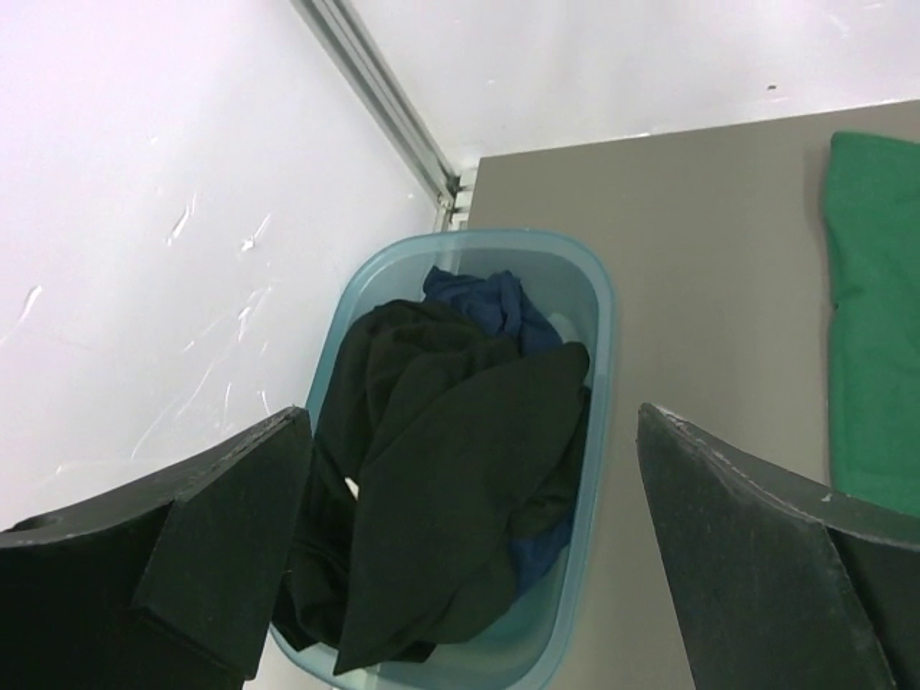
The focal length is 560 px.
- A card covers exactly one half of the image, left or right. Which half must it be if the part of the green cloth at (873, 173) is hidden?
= right
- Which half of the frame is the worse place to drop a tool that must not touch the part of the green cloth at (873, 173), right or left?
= right
